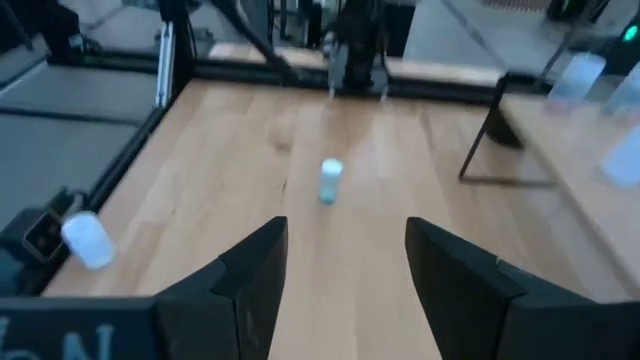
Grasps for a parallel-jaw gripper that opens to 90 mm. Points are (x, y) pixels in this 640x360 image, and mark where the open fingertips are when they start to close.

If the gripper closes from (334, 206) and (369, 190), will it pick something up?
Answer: No

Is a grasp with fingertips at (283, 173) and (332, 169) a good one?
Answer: No

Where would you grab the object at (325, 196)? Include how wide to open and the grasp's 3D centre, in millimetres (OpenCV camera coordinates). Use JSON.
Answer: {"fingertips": [[313, 181], [346, 185]], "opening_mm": 45, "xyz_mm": [13, 9, 446]}

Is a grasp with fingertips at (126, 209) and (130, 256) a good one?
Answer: No

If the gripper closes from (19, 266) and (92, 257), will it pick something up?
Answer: No

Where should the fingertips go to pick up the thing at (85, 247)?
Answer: [[62, 257], [116, 227]]

